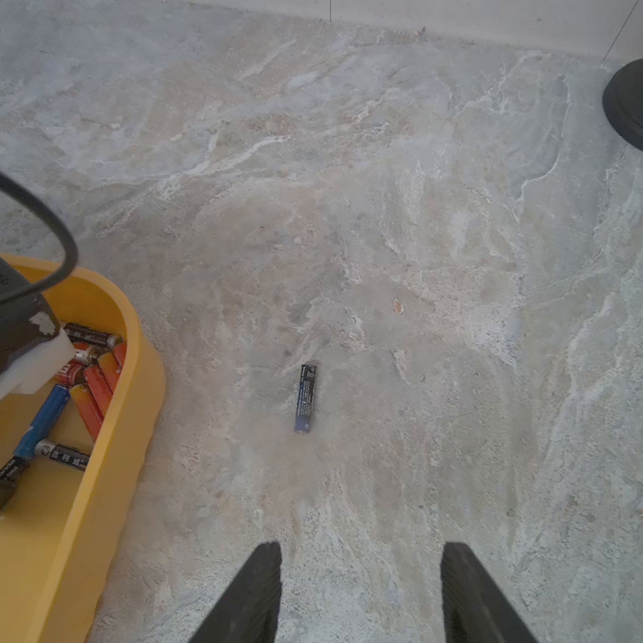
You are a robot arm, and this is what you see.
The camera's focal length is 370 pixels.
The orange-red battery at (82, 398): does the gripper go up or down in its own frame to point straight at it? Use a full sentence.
In the gripper's frame, the vertical direction toward the orange-red battery at (82, 398) is down.
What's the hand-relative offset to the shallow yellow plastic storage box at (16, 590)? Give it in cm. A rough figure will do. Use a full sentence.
In the end effector's own frame, reaching the shallow yellow plastic storage box at (16, 590) takes a move of 19cm left, 12cm down and 6cm forward.
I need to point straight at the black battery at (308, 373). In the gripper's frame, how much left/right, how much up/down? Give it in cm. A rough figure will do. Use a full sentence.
Aligning the claw with the black battery at (308, 373) in the gripper's own frame takes 4cm left and 4cm down.
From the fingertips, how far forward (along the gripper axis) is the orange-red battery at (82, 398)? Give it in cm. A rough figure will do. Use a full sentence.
Depth-wise, along the approach, the orange-red battery at (82, 398) lies in front of the fingers by 13cm.
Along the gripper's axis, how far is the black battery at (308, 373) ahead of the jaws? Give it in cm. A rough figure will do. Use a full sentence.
For the fingertips to be even with the black battery at (308, 373), the arm must advance 15cm.
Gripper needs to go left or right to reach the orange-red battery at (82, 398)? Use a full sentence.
Compared with the jaws, the orange-red battery at (82, 398) is off to the left.
